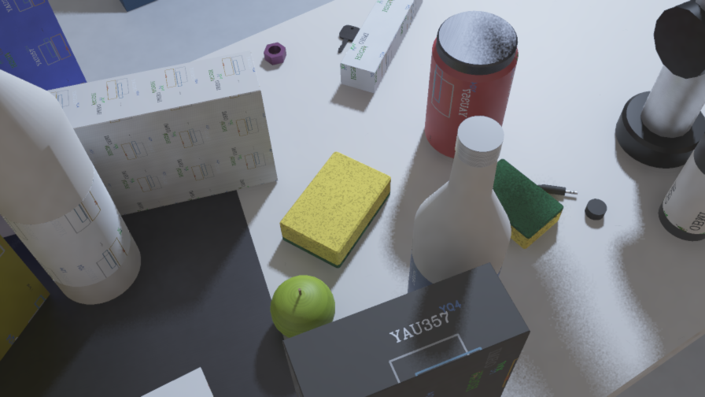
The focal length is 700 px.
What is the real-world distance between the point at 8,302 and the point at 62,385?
0.314 feet

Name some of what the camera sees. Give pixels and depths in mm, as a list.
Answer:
- cap (596, 209): 766 mm
- jar (469, 75): 709 mm
- key (347, 35): 939 mm
- plug (556, 190): 784 mm

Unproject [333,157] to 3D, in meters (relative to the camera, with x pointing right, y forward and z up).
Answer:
(-0.022, 0.787, 0.046)

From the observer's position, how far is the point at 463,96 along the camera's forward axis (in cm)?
72.9

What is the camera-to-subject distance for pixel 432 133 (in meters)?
0.810

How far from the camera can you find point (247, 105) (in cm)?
69.7

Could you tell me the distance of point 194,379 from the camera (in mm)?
678

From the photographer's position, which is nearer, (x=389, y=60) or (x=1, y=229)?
(x=1, y=229)

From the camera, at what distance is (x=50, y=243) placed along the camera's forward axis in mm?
625

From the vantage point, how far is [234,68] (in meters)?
0.701

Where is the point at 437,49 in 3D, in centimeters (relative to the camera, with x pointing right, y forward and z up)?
(8.8, 72.1, 15.3)

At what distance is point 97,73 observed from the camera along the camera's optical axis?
2188 millimetres

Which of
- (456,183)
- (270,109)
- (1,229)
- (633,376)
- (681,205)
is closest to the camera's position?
(456,183)

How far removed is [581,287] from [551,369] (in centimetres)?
9.7

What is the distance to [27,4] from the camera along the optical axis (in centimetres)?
65.3

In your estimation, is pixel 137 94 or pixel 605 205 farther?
pixel 605 205

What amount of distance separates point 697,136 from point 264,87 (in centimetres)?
51.5

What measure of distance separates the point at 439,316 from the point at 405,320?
23mm
